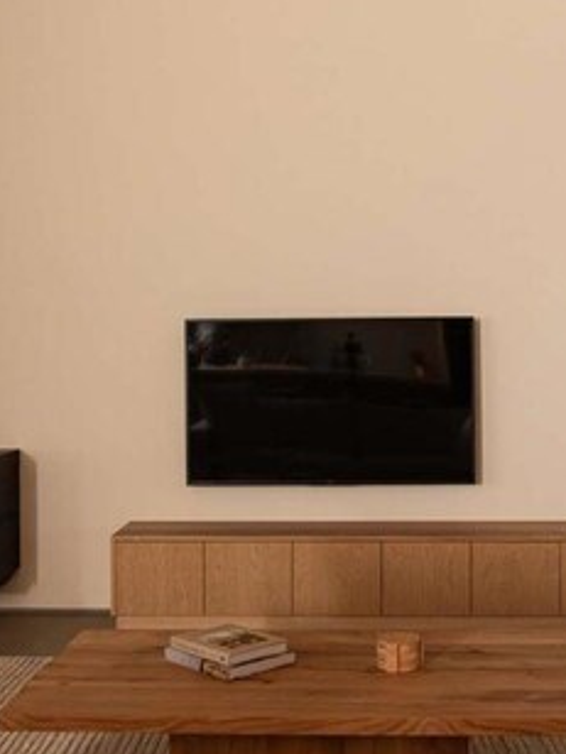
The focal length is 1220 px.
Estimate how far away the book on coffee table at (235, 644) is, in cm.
294.1
